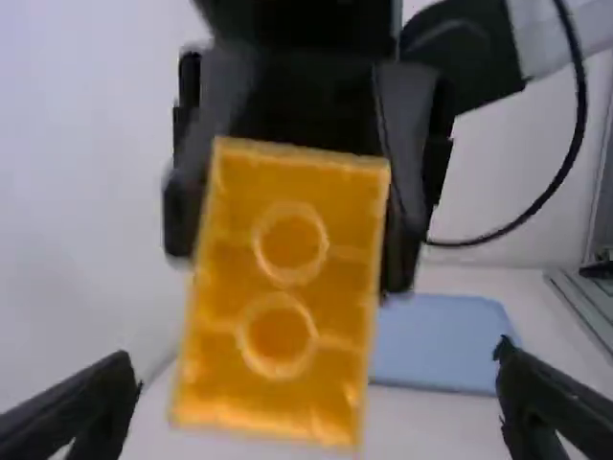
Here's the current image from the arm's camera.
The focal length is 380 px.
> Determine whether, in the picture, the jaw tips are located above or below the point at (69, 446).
above
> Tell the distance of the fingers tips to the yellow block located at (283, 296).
0.040 meters
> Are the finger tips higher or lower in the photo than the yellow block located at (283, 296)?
lower
